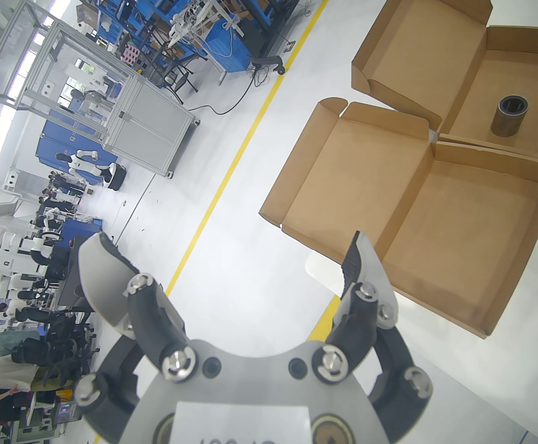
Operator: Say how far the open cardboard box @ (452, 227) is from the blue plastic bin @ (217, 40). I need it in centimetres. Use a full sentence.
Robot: The distance separating the open cardboard box @ (452, 227) and the blue plastic bin @ (217, 40) is roughly 265 centimetres.
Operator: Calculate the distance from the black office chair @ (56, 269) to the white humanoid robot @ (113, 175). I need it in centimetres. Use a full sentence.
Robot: A straight line from the black office chair @ (56, 269) to the white humanoid robot @ (113, 175) would be 219 centimetres long.
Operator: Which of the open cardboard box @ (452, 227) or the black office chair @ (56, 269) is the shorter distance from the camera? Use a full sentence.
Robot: For the open cardboard box @ (452, 227) versus the black office chair @ (56, 269), closer to the camera is the open cardboard box.
